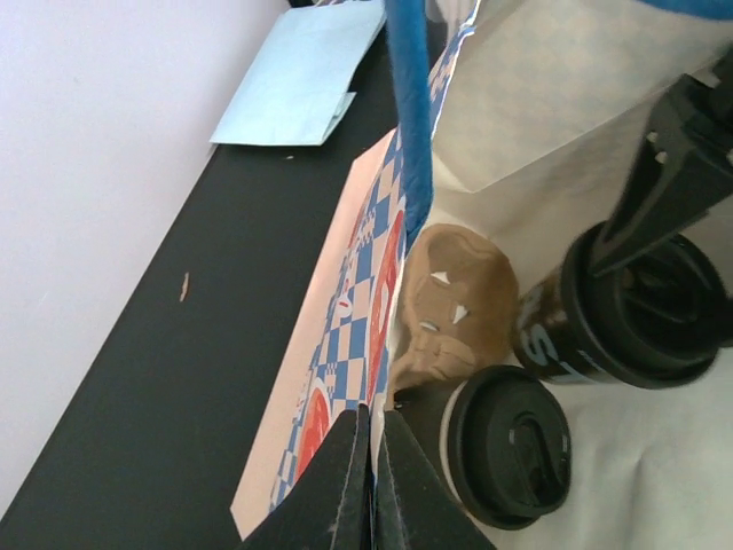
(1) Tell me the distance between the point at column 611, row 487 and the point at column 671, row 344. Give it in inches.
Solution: about 5.5 in
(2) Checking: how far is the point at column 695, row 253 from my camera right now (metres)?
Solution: about 0.219 m
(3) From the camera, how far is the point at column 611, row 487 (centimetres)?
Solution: about 29.4 cm
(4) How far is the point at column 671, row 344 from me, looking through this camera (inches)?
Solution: about 8.1 in
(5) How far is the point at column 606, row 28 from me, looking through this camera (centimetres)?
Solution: about 20.1 cm
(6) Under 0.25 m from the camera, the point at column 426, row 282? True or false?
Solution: false
